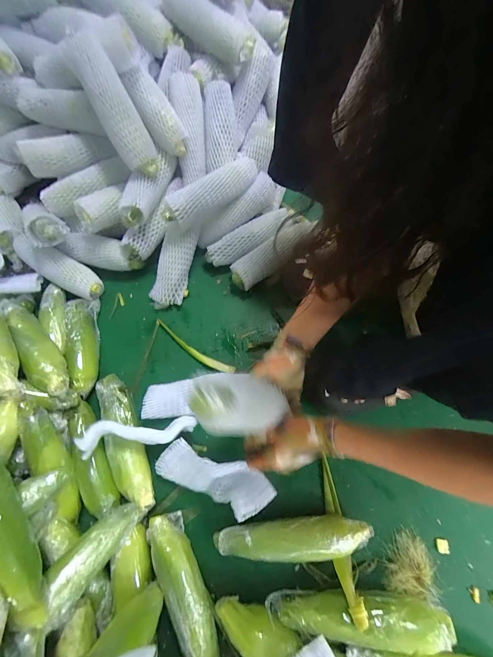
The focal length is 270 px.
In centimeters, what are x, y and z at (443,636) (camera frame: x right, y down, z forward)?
(26.5, 41.4, 35.9)

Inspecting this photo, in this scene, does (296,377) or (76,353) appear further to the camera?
(76,353)

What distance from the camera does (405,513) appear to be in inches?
17.68

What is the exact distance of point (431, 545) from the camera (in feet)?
1.411

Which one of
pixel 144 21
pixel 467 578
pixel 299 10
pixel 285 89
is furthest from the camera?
pixel 144 21

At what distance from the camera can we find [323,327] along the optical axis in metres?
0.412

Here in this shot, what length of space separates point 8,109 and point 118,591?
94.1cm

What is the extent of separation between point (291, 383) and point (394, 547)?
0.312 metres

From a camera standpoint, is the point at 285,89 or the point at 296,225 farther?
the point at 296,225

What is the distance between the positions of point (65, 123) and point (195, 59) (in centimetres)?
33.0

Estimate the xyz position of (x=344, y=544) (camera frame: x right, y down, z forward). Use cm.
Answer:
(14.5, 32.2, 39.7)

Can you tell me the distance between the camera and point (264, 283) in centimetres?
59.9

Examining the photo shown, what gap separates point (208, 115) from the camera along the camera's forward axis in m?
0.597

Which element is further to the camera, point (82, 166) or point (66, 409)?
point (82, 166)

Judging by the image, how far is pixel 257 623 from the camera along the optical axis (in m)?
0.380

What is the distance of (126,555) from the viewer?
1.366 feet

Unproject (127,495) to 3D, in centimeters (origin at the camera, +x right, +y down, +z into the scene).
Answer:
(-19.8, 28.0, 44.6)

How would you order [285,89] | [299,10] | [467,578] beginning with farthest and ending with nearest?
1. [467,578]
2. [285,89]
3. [299,10]

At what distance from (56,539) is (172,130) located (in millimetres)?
745

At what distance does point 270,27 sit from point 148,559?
142.8cm

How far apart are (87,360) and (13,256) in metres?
0.321

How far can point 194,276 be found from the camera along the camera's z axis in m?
0.622

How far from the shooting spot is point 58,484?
0.402 metres
